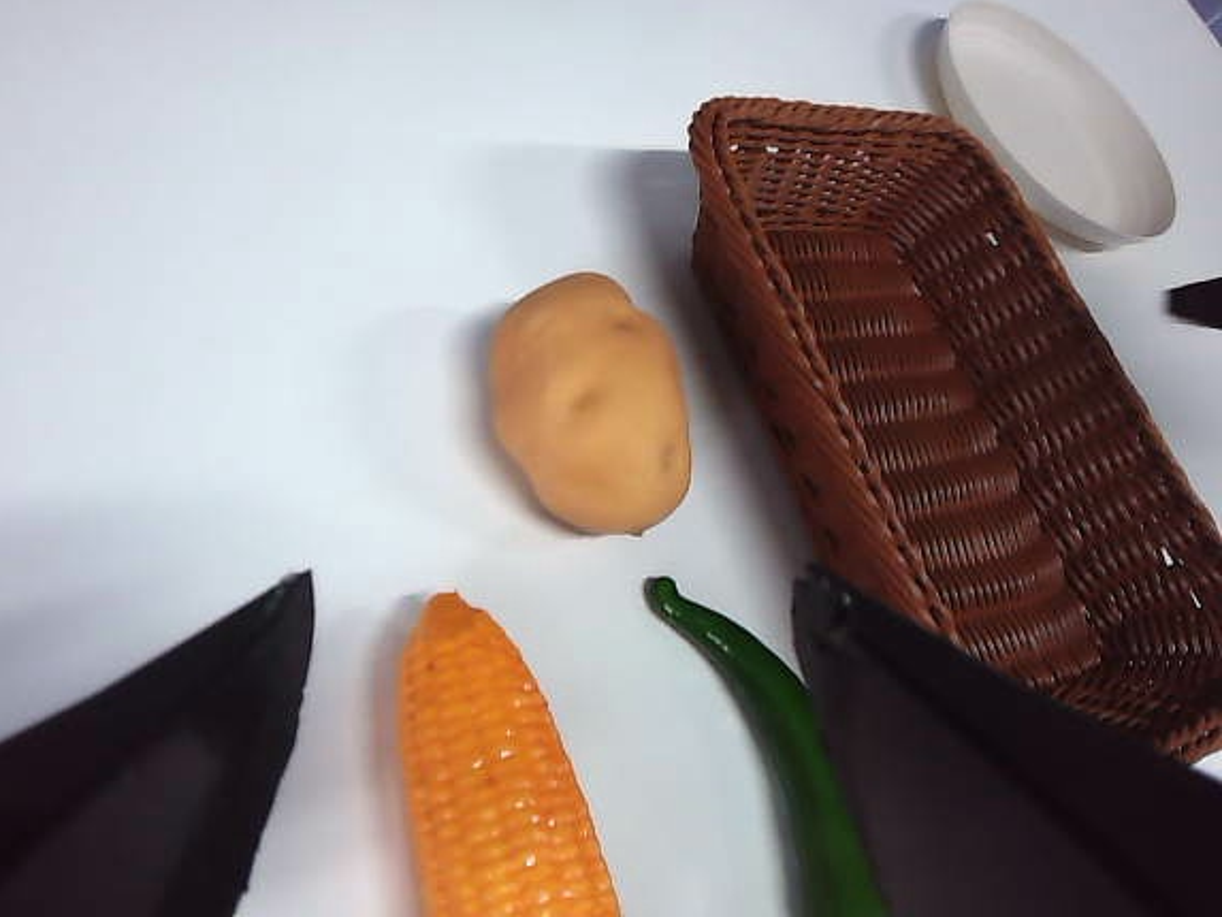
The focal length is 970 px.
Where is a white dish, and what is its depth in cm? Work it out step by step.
Position in the image: (1056, 118)
Edges: (950, 14), (1153, 238)
Apparent size = sqrt((1153 - 950)^2 + (238 - 14)^2) = 302 px
Real size ≈ 19.9 cm
Depth = focal length * real size / apparent size = 970 * 19.9 / 302 = 63.9 cm
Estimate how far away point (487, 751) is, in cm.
25.3
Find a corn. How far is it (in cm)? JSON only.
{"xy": [497, 768], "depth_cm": 25.0}
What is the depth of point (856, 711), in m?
0.111
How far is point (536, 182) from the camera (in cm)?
42.5
